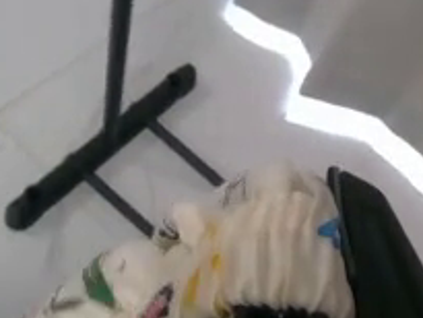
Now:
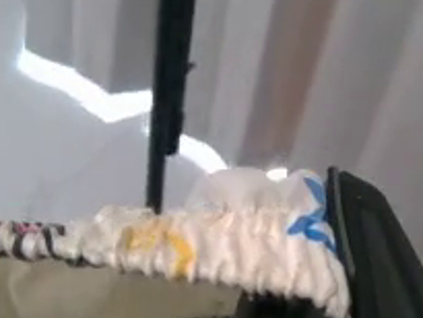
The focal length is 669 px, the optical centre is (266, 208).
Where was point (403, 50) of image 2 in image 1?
out of view
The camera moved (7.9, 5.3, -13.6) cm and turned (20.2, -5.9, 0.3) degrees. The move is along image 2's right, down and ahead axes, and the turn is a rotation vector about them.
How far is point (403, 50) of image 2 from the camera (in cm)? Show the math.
Same point in image 1: out of view, so can't triangulate
Estimated depth ~ 110.0 cm
